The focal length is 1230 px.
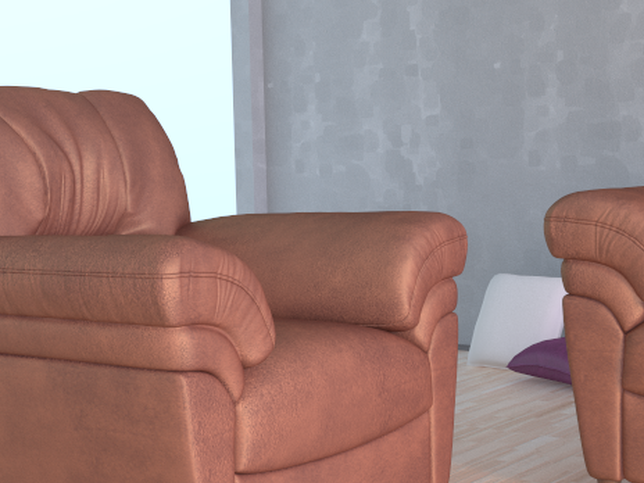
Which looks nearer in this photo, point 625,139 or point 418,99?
point 625,139

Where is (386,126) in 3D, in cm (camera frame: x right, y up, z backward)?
(25, 45, -494)

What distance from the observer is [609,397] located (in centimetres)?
262

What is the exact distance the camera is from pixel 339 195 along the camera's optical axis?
16.7ft

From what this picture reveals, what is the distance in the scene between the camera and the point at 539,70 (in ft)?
15.0

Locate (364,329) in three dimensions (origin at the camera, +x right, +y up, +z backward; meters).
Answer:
(0.08, -0.17, -2.35)

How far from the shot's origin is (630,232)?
2564mm

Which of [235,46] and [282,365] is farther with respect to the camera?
[235,46]

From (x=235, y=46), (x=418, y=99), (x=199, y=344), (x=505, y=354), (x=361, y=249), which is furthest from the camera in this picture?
(x=235, y=46)

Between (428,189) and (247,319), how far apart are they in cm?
294

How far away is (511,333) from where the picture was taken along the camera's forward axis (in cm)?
431

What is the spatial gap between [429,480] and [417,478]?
57 millimetres

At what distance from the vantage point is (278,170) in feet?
17.3

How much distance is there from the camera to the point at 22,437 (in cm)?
210

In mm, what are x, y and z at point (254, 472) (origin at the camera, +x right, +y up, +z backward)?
(-111, -380, -2014)

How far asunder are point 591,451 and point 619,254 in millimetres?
422

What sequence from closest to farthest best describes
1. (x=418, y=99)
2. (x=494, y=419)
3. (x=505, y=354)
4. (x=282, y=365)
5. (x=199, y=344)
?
(x=199, y=344), (x=282, y=365), (x=494, y=419), (x=505, y=354), (x=418, y=99)

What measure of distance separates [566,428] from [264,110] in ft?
7.72

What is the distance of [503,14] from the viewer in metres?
4.62

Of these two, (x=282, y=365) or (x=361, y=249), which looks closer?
(x=282, y=365)

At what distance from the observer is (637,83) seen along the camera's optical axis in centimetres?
436

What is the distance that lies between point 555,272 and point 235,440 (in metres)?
2.78

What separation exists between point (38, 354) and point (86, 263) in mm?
224
